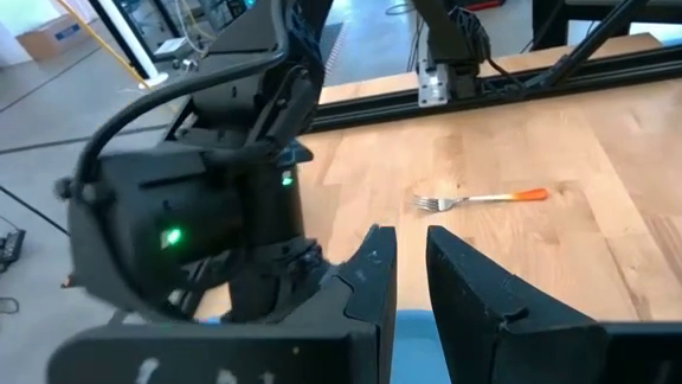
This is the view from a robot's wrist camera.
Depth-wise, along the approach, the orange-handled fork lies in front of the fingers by 37 cm.
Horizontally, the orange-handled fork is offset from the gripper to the right.
